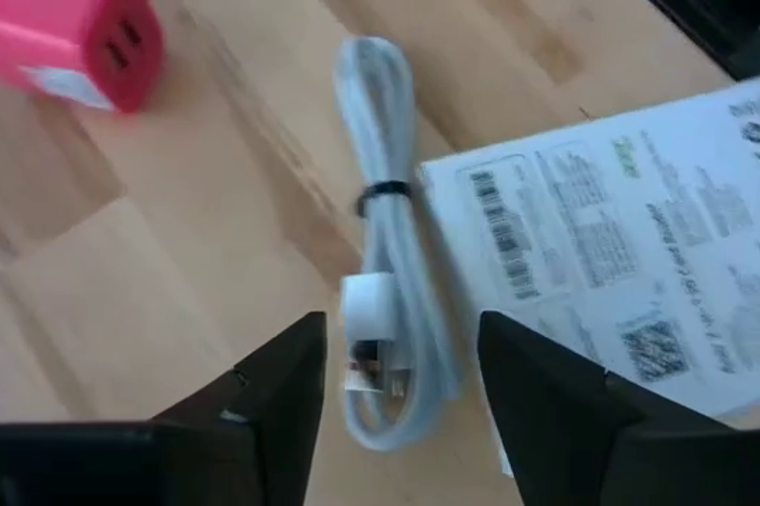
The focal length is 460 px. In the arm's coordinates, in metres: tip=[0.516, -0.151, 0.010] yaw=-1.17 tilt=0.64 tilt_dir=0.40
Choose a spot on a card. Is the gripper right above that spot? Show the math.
Card: at (649, 253)
Where the gripper would land: (411, 337)
Error right in the image ≈ 0.065 m
Error up in the image ≈ 0.022 m
Image right, in the arm's axes = (cos(yaw), sin(yaw)) = (cos(-1.17), sin(-1.17)) = (0.390, -0.921)
Image up, in the arm's axes = (-sin(yaw), cos(yaw)) = (0.921, 0.390)
Move = error right * image right + error up * image up = 0.065 * (0.390, -0.921) + 0.022 * (0.921, 0.390) = (0.046, -0.051) m
Target = tip + move = (0.516, -0.151) + (0.046, -0.051) = (0.562, -0.202) m
Length of the move = sqrt(0.046^2 + (-0.051)^2) = 0.069 m
Lined up (within 0.02 m)? 0.069 >= 0.02, so no
